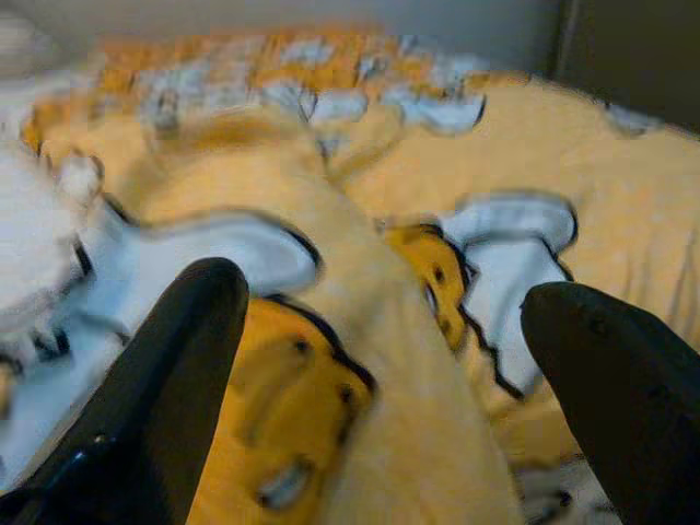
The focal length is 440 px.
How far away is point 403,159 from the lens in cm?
46.5

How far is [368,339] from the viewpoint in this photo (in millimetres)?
221

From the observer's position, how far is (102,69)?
97.9cm

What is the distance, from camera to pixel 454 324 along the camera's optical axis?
0.29 meters

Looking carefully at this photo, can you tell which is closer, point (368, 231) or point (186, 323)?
point (186, 323)

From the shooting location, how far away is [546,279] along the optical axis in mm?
321

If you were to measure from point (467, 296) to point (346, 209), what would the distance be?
105 millimetres

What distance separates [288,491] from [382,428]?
0.06m

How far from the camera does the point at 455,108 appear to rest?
0.59 m

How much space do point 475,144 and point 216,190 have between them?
298 millimetres

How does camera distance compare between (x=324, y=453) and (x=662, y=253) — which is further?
(x=662, y=253)

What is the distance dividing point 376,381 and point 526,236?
0.635 feet

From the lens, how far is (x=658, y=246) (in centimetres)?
34.6

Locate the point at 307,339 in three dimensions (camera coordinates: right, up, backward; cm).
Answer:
(-1.9, -3.7, -20.4)

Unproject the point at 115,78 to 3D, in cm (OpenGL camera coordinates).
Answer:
(-48.1, 37.2, -91.2)

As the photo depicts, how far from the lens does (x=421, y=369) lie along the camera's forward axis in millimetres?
236

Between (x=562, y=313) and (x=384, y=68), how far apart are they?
0.82m

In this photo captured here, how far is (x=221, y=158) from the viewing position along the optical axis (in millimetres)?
341

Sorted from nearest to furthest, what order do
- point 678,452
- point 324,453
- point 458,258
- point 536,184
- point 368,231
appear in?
point 678,452 → point 324,453 → point 368,231 → point 458,258 → point 536,184

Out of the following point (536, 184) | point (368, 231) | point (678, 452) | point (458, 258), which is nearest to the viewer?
point (678, 452)

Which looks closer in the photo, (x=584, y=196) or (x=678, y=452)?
(x=678, y=452)

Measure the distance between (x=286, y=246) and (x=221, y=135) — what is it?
142mm

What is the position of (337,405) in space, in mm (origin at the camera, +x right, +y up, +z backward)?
(-6, -66, -203)
